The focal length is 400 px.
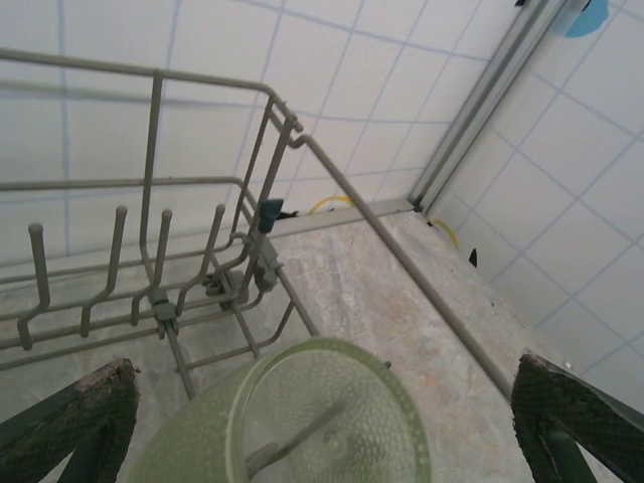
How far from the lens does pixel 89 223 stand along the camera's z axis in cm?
30.4

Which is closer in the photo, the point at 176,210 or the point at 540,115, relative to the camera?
the point at 176,210

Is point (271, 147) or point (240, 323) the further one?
point (271, 147)

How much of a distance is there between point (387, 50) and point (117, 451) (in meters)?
0.371

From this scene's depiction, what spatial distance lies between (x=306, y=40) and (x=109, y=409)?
11.73 inches

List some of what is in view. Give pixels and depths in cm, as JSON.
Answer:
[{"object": "translucent green plastic tumbler", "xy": [311, 423], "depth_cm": 10.0}]

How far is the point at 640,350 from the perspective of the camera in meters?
0.418

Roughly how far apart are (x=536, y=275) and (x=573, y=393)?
47.2cm

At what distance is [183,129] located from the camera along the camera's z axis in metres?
0.300

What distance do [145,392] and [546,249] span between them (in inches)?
18.00

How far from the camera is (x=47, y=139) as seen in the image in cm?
24.9

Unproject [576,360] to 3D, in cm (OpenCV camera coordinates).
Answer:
(30.6, 14.1, 46.8)

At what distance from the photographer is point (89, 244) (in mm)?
314

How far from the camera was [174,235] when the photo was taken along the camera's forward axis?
14.18 inches

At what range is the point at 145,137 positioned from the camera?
28.7 cm

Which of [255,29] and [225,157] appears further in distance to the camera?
[225,157]

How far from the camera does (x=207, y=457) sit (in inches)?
3.58

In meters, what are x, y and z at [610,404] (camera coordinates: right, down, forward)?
(0.050, 0.028, 0.068)
